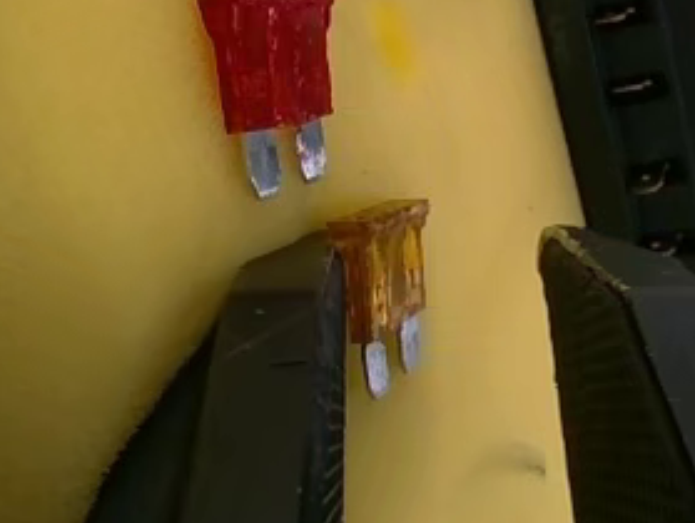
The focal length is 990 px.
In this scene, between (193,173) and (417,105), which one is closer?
(193,173)

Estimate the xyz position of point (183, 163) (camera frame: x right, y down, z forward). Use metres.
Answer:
(-0.014, -0.009, 0.085)

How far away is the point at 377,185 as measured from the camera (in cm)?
11.7

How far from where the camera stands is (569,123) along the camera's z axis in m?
0.20

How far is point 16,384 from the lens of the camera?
0.07 meters

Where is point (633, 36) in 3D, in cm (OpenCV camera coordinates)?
(5.5, -4.4, 18.9)

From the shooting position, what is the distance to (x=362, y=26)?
0.12 m

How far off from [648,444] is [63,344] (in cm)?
4.1

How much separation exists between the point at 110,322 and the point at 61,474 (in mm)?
11

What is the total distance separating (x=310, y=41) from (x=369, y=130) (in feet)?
0.07

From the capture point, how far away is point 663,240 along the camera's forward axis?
0.659 ft

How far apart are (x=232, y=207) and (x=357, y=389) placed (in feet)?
0.09

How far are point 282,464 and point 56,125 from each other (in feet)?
0.10

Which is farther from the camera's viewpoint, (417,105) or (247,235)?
(417,105)

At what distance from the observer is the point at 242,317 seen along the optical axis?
0.08 metres

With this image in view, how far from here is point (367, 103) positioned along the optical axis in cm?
11.7

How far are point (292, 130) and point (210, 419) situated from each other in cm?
3.9

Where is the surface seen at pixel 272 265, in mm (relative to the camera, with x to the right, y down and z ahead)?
(-7, 0, 91)

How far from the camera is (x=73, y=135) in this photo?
7.3cm

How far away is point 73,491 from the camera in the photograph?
69mm
